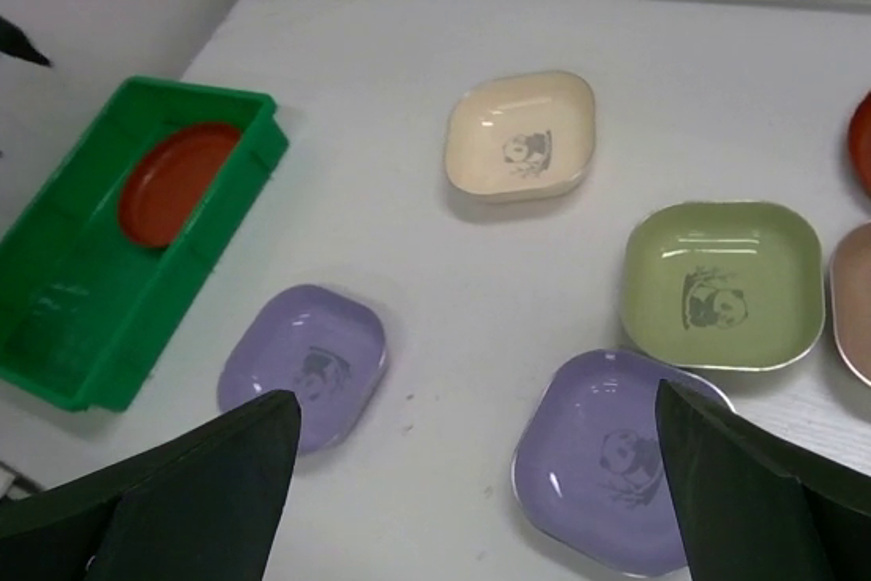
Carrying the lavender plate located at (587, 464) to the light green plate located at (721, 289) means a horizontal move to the right in the frame.
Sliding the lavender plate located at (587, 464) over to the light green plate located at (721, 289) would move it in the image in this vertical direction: up.
